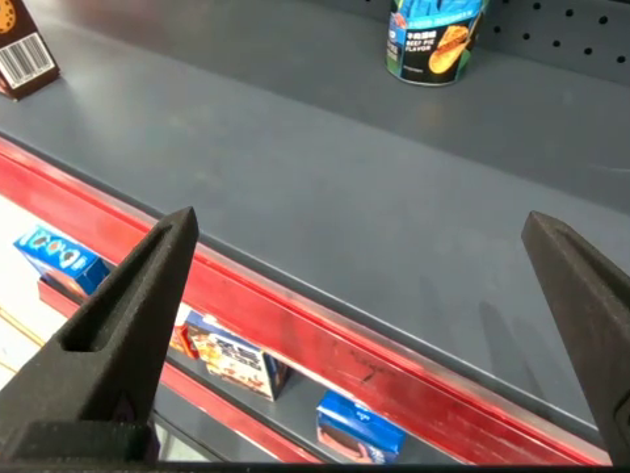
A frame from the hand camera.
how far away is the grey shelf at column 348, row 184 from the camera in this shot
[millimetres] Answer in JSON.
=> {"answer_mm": 270}
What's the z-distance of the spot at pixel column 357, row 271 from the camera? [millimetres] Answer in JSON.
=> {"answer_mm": 231}
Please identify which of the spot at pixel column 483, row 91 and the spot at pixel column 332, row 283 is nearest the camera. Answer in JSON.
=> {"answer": "spot at pixel column 332, row 283"}
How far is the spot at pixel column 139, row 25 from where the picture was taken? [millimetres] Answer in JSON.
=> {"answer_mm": 402}
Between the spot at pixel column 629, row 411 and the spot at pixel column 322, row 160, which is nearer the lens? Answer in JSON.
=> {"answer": "spot at pixel column 629, row 411"}
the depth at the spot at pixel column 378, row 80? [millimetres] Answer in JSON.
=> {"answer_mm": 338}
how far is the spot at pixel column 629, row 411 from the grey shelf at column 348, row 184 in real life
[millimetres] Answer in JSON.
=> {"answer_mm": 208}
